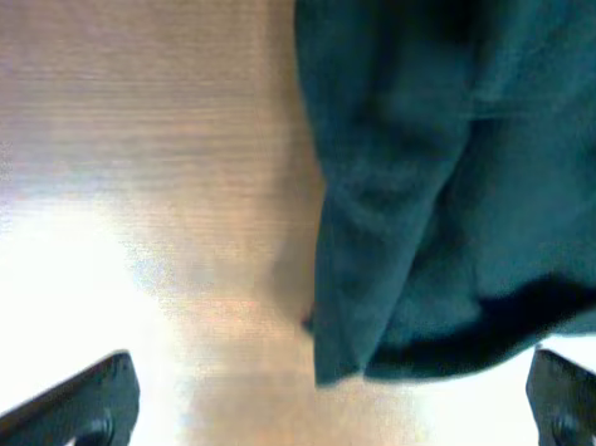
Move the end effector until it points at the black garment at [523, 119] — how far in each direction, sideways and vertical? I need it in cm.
7.2 right, 4.1 up
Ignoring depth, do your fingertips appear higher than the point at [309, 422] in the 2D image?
yes
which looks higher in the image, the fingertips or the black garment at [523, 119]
the black garment at [523, 119]
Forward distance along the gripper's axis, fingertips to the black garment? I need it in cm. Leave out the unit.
8.5
